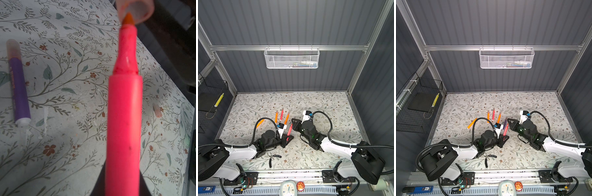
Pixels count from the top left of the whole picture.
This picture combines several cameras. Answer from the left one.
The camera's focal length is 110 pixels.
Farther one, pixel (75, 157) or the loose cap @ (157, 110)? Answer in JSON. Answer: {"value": "loose cap @ (157, 110)"}
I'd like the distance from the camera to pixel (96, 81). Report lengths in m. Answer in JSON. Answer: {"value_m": 0.259}
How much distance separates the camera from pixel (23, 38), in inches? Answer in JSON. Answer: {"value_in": 9.2}
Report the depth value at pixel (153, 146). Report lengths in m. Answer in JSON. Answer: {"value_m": 0.235}
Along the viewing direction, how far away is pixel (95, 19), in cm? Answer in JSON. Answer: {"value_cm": 40.6}
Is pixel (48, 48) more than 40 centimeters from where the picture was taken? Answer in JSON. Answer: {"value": false}
